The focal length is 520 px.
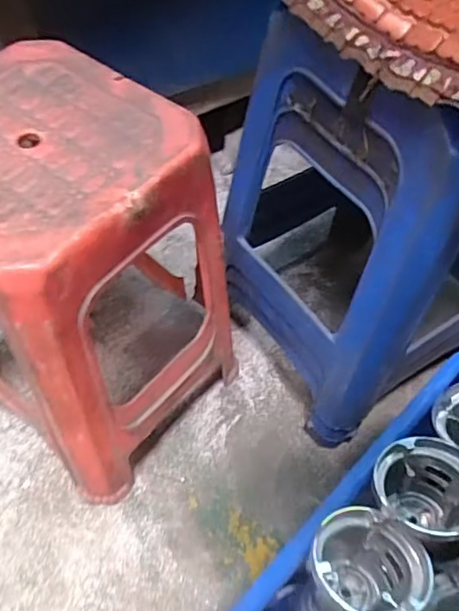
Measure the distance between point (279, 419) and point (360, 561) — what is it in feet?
1.14

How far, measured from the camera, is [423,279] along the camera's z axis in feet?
1.78

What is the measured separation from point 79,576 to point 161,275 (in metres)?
0.42

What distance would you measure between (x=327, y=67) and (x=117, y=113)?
0.20 m

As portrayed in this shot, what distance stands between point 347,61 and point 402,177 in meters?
0.10

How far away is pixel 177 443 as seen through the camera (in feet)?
2.50

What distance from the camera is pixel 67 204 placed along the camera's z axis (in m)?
0.46

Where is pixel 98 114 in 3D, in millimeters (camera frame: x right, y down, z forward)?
(-128, -179, 533)

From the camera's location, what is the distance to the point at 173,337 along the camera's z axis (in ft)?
2.88

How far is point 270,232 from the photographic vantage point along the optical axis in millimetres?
861

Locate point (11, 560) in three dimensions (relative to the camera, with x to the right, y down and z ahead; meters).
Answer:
(-0.293, 0.342, 0.639)

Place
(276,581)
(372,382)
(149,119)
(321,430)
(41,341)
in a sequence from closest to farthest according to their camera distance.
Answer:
(276,581) → (41,341) → (149,119) → (372,382) → (321,430)

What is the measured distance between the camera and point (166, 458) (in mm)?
746

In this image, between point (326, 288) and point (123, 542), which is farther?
point (326, 288)

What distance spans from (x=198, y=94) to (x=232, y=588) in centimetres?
82.0

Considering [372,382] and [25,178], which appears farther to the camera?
[372,382]

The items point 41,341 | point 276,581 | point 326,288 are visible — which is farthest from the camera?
point 326,288

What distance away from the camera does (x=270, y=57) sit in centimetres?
57.0

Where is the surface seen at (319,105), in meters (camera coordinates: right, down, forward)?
(0.082, -0.182, 0.537)

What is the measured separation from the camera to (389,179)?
50.5 centimetres

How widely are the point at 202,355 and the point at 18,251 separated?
0.32 meters

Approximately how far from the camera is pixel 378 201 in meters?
0.52

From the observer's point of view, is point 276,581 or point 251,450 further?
point 251,450
